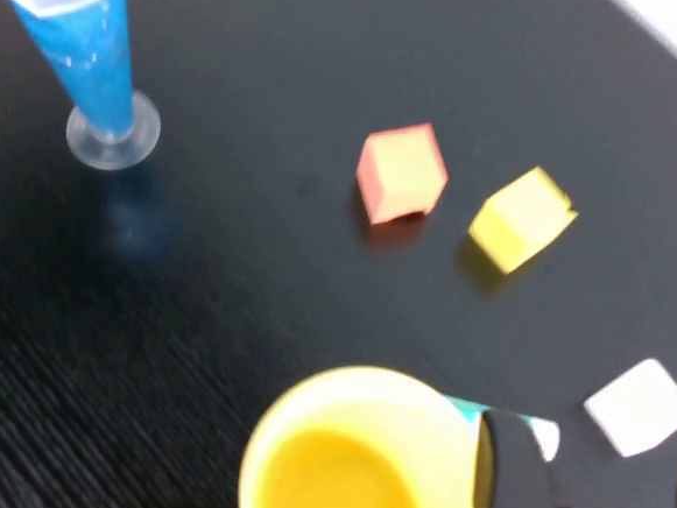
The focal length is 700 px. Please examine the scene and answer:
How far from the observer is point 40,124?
0.411 metres

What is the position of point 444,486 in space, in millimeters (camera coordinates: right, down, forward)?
(41, 91, 276)

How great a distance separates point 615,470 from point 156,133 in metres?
0.315

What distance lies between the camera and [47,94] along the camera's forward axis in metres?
0.420

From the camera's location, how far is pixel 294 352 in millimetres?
373

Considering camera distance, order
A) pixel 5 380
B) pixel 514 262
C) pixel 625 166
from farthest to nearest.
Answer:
pixel 625 166, pixel 514 262, pixel 5 380

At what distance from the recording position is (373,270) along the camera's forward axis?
0.399m

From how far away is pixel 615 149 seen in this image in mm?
456

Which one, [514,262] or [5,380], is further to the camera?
[514,262]

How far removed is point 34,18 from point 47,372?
0.173 m

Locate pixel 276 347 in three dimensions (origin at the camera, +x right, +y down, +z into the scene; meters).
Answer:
(-0.033, 0.050, 0.373)

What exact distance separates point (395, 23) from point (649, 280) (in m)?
0.229

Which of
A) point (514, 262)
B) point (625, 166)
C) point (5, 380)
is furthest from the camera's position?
point (625, 166)

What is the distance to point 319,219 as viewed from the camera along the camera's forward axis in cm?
40.8

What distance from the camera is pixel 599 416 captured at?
0.364m

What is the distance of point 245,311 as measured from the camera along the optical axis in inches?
14.92

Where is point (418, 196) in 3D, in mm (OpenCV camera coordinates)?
(45, -32, 395)

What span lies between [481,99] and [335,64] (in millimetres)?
97

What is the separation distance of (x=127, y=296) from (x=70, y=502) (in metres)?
0.105

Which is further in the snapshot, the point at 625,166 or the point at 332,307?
the point at 625,166

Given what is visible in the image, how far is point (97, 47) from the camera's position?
29.6 cm

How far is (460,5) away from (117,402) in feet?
1.128

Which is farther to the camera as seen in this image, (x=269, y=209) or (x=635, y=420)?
(x=269, y=209)
